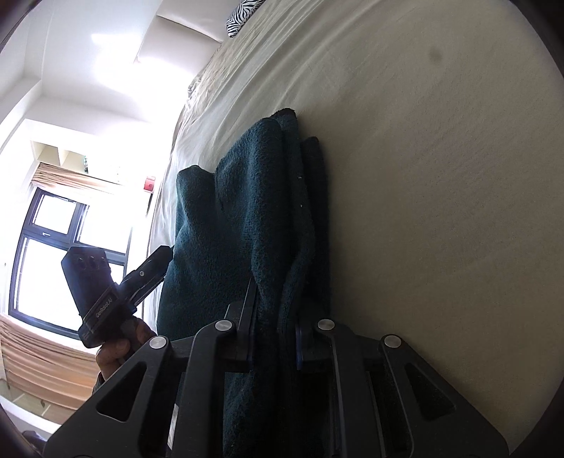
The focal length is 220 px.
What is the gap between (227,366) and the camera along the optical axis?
6.3 cm

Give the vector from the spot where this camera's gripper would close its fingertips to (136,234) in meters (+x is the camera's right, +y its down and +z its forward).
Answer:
(-1.578, 0.075, 1.915)

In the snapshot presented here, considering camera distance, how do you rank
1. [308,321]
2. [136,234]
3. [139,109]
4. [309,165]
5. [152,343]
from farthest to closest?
[136,234], [139,109], [309,165], [308,321], [152,343]

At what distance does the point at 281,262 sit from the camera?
98mm

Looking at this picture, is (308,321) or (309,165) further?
(309,165)

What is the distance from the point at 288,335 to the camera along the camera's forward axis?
0.274ft

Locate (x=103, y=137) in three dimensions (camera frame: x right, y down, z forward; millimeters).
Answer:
(-1527, -765, 1317)

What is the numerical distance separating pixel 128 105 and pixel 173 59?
75.0 centimetres

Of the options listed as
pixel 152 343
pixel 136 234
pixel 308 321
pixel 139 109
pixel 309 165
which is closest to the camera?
pixel 152 343

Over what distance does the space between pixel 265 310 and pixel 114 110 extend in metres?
2.334

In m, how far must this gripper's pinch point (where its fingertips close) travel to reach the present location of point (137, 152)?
2.126

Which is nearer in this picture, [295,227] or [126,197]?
[295,227]

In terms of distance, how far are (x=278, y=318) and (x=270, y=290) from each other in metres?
0.013

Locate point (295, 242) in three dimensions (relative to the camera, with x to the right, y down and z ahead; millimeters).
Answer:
(8, 8, 102)

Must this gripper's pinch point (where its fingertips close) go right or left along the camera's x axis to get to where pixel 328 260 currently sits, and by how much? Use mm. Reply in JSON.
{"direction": "right", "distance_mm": 24}

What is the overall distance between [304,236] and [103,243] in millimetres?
2552

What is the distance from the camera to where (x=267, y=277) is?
0.316 ft

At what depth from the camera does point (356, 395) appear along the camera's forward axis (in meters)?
0.043

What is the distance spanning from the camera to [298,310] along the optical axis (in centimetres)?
8.9

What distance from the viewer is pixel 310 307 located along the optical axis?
9.2 cm

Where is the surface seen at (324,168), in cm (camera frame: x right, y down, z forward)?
(2.7, -3.3, 12.3)

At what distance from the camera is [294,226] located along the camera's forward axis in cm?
10.4

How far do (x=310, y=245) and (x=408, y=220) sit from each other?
1.82 inches

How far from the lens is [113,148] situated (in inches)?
58.29

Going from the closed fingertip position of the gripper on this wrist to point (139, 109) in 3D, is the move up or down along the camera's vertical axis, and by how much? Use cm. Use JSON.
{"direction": "up", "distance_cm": 114.1}

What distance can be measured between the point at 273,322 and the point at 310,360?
28 millimetres

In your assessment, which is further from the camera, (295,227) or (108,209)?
(108,209)
